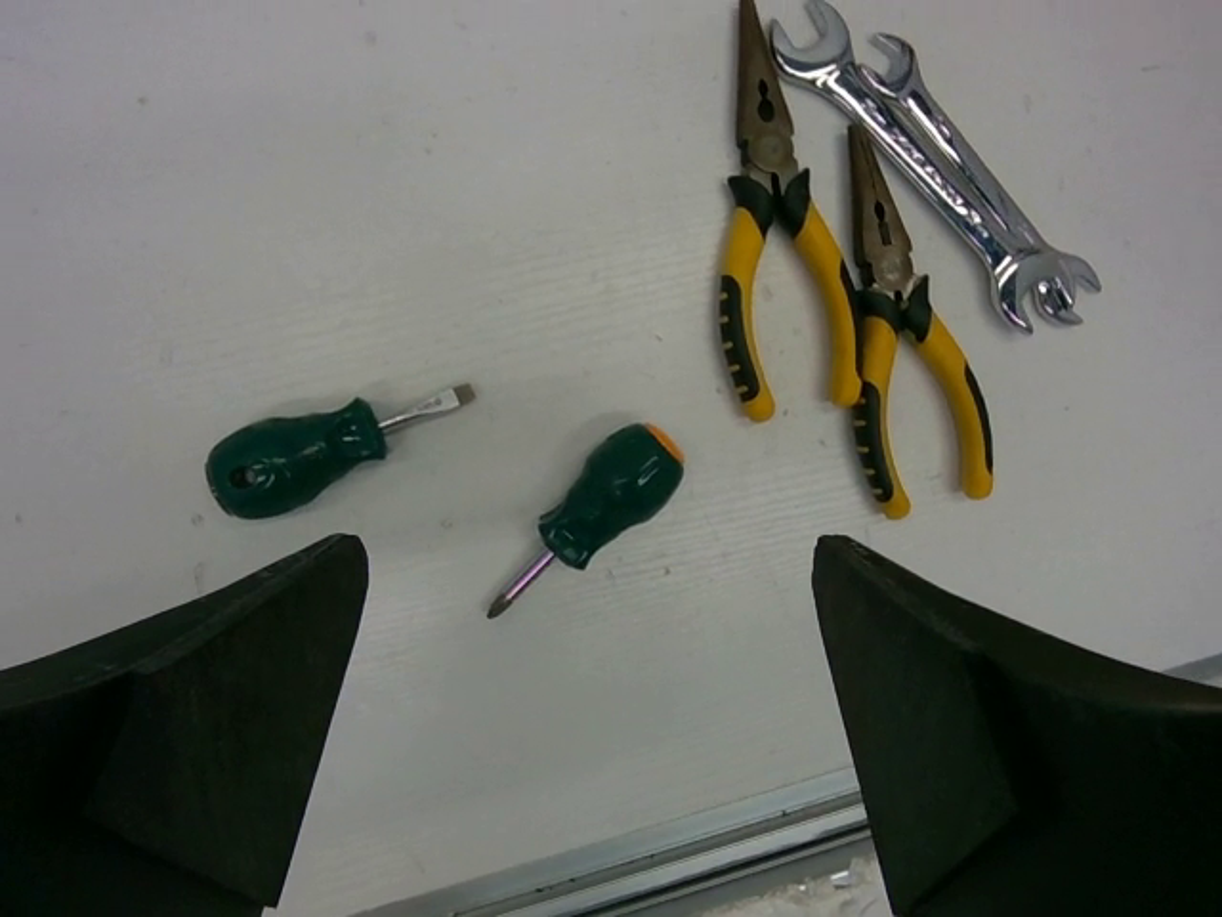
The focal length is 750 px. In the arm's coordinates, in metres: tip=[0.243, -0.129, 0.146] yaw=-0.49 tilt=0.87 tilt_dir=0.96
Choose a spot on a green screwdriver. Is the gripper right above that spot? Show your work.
Green screwdriver: at (631, 478)
Where the gripper would land: (549, 503)
Error right in the image ~ 0.029 m
Error up in the image ~ 0.010 m
Image right, in the arm's axes = (cos(yaw), sin(yaw)) = (cos(-0.49), sin(-0.49)) = (0.882, -0.471)
Image up, in the arm's axes = (-sin(yaw), cos(yaw)) = (0.471, 0.882)
Move = error right * image right + error up * image up = 0.029 * (0.882, -0.471) + 0.010 * (0.471, 0.882) = (0.030, -0.005) m
New position = tip + move = (0.243, -0.129) + (0.030, -0.005) = (0.273, -0.134) m
Distance to move = sqrt(0.030**2 + (-0.005)**2) = 0.030 m
Lined up (within 0.02 m)? 0.030 >= 0.02, so no
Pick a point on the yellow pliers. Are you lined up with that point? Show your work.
Yellow pliers: at (770, 190)
Where the gripper would land: (549, 503)
Error right in the image ~ 0.086 m
Error up in the image ~ 0.121 m
Image right, in the arm's axes = (cos(yaw), sin(yaw)) = (cos(-0.49), sin(-0.49)) = (0.882, -0.471)
Image up, in the arm's axes = (-sin(yaw), cos(yaw)) = (0.471, 0.882)
Move = error right * image right + error up * image up = 0.086 * (0.882, -0.471) + 0.121 * (0.471, 0.882) = (0.133, 0.066) m
New position = tip + move = (0.243, -0.129) + (0.133, 0.066) = (0.376, -0.063) m
Distance to move = sqrt(0.133**2 + 0.066**2) = 0.148 m
Lined up (within 0.02 m)? 0.148 >= 0.02, so no
